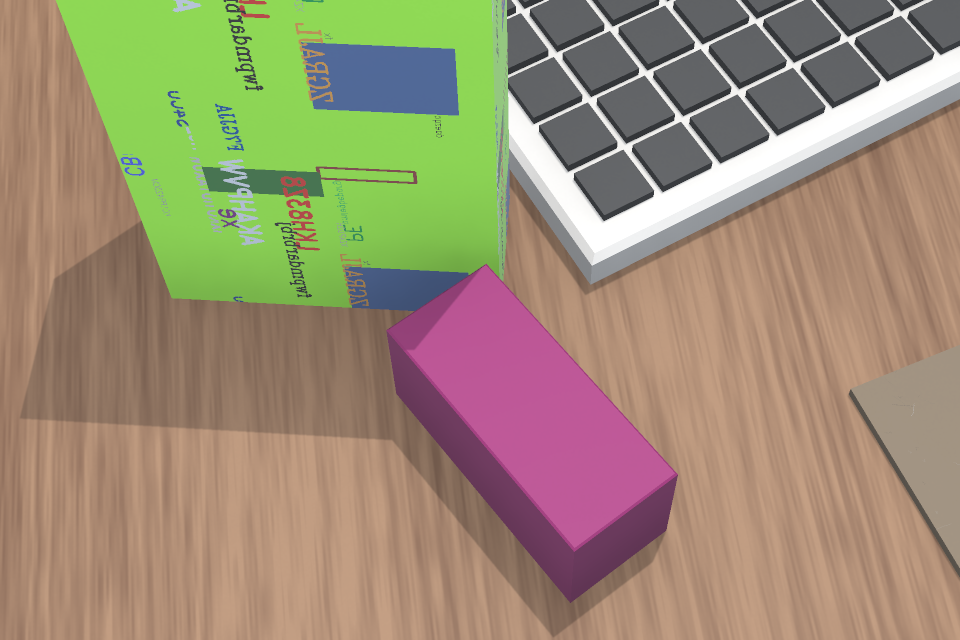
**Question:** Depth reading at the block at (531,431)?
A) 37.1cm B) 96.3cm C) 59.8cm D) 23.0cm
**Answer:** A) 37.1cm

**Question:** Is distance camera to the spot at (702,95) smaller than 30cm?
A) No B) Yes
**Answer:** A) No

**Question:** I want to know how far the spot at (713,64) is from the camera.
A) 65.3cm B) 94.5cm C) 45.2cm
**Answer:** C) 45.2cm

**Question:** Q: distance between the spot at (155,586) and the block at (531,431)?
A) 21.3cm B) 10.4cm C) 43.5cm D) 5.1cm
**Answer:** B) 10.4cm

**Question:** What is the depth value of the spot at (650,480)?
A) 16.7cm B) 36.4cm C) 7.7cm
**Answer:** B) 36.4cm

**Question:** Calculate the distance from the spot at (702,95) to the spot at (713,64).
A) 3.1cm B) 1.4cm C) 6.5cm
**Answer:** B) 1.4cm

